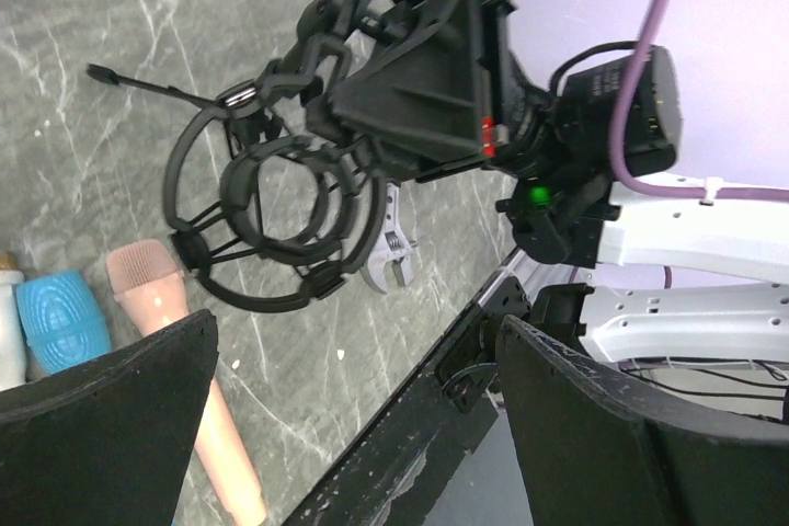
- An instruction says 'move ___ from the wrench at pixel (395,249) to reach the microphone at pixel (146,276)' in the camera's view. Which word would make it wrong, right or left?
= right
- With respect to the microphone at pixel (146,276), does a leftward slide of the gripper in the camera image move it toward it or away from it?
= toward it
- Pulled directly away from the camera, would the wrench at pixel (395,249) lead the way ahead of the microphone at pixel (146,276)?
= yes
